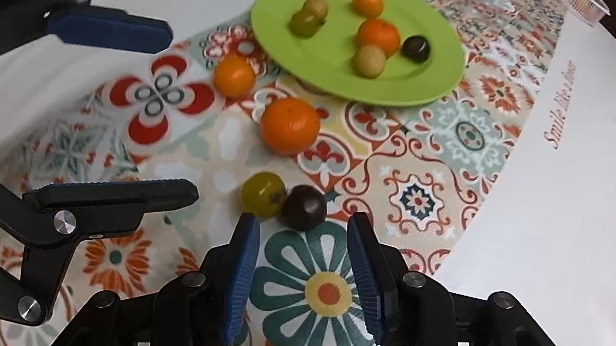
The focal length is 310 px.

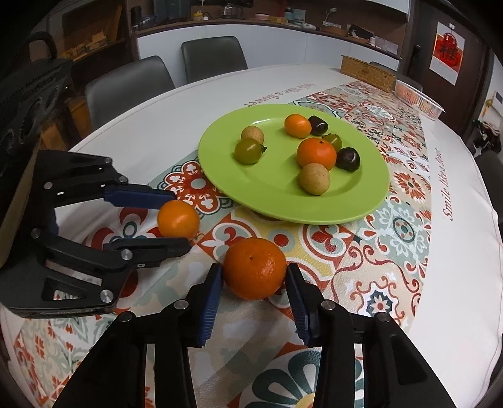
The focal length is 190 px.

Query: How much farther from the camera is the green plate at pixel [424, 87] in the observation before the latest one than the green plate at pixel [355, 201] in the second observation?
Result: 9.4 cm.
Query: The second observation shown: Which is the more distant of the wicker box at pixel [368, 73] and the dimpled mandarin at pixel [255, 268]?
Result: The wicker box.
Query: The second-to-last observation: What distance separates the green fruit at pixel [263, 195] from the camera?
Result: 17.7 cm.
